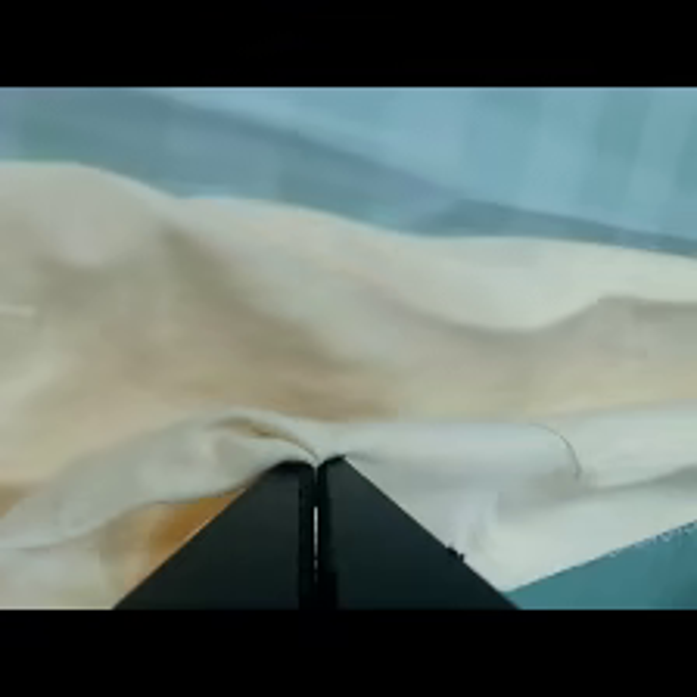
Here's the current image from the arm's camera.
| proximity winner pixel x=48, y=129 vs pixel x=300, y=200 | Pixel x=48, y=129 |
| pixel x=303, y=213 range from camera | 24.2 centimeters |
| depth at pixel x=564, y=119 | 30.5 centimeters |
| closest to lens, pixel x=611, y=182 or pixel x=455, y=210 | Pixel x=455, y=210 |
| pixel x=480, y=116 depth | 27.7 centimeters |
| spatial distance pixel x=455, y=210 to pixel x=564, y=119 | 6.7 centimeters |
